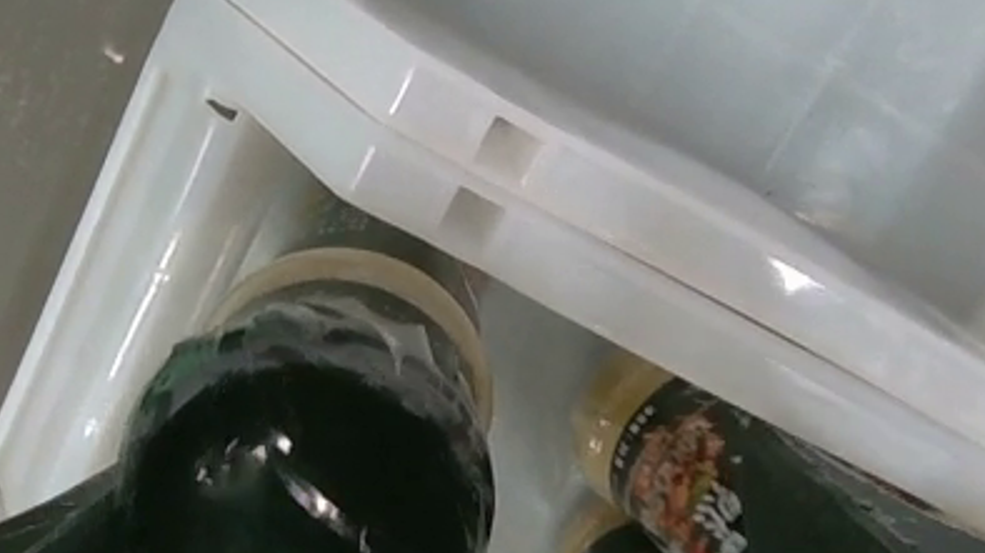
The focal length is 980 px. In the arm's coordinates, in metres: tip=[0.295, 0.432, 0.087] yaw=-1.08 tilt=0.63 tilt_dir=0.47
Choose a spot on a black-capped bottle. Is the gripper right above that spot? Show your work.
Black-capped bottle: pixel (308, 479)
Where the gripper would land: (480, 446)
Offset right in the picture ≈ -0.018 m
Offset up in the picture ≈ 0.014 m, after correcting for the viewing angle (in raw pixels, the point is below the landing spot)
Picture right, in the arm's axes = (cos(yaw), sin(yaw)) = (cos(-1.08), sin(-1.08)) = (0.471, -0.882)
Picture up, in the arm's axes = (-sin(yaw), cos(yaw)) = (0.882, 0.471)
Move = offset right · picture right + offset up · picture up = -0.018 · (0.471, -0.882) + 0.014 · (0.882, 0.471) = (0.004, 0.022) m
Goal = tip + move = (0.295, 0.432) + (0.004, 0.022) = (0.299, 0.454) m
Distance to move = √(0.004² + 0.022²) = 0.022 m
Lined up (within 0.02 m)? 0.022 ≥ 0.02, so no
